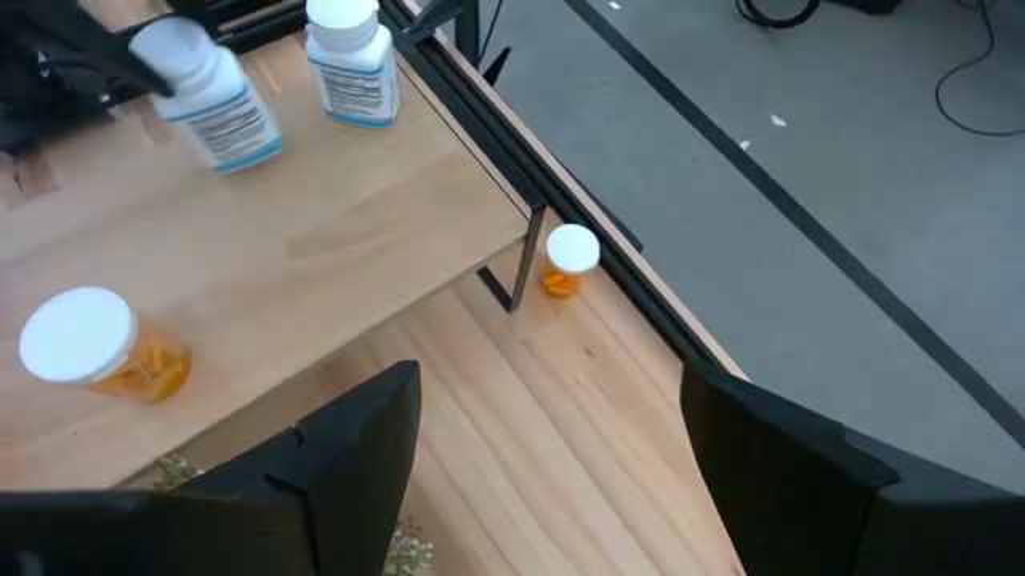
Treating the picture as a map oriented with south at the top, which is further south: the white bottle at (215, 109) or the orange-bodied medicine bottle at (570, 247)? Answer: The white bottle
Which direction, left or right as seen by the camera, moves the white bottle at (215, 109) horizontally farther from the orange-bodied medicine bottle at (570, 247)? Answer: Left
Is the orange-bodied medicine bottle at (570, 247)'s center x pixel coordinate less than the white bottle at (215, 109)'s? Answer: No
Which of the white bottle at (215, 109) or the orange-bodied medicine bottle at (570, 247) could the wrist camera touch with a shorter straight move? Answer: The white bottle
